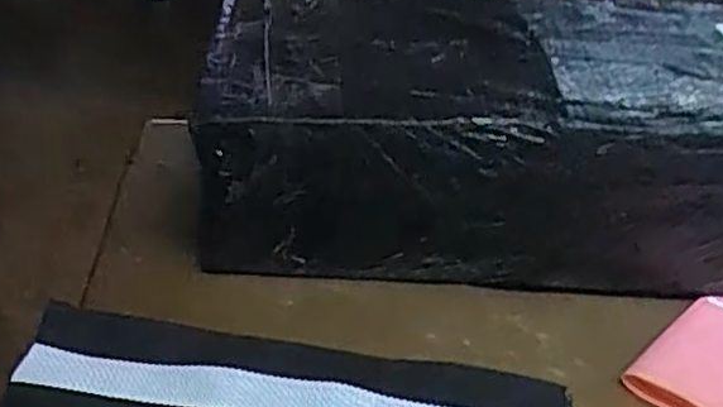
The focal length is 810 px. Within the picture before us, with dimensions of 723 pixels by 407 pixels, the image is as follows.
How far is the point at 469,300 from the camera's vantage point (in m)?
0.518

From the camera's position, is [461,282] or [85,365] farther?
[461,282]

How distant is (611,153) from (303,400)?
21.4 centimetres

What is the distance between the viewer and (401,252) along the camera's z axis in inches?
19.33

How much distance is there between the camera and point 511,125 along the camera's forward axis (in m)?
0.439

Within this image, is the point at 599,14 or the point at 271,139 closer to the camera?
the point at 271,139

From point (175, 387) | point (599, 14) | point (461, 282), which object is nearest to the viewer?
point (175, 387)

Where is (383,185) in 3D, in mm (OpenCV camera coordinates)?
(12, -10, 453)

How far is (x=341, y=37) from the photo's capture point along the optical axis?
510mm

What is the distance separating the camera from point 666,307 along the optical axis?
0.512 metres

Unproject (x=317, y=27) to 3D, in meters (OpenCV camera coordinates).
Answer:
(-0.028, -0.115, 0.530)

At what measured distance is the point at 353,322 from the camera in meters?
0.534

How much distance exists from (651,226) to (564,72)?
0.105 m

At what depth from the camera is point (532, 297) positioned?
51.5cm

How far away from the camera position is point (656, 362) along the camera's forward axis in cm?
45.4

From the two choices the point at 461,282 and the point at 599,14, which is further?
the point at 599,14

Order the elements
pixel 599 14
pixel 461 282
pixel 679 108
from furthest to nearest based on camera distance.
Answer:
pixel 599 14 → pixel 461 282 → pixel 679 108

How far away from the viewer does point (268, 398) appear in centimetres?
40.9

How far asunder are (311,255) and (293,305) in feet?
0.171

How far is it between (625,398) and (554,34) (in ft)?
0.746

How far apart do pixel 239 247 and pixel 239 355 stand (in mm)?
76

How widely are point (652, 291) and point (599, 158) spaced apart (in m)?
0.111

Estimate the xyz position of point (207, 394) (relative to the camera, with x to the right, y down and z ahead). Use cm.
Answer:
(-7.9, 9.8, 41.2)
